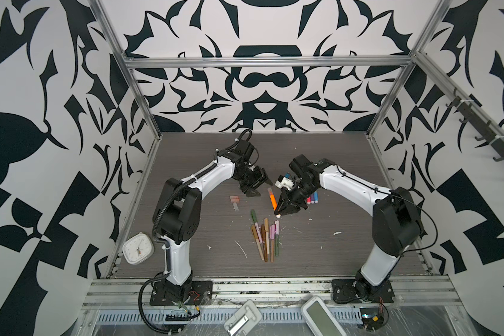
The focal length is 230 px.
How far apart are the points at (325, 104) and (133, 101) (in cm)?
93.2
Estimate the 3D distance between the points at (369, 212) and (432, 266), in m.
0.59
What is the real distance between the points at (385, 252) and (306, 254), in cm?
37.5
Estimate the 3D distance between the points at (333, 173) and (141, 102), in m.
0.95
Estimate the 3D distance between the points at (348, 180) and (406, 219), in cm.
14.8
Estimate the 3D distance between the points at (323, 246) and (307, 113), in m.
0.65
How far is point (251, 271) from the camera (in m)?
0.80
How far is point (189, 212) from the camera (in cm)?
50.0
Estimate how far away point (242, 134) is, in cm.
80.9
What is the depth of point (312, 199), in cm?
96.6
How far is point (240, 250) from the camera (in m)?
0.85
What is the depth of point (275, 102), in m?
1.14
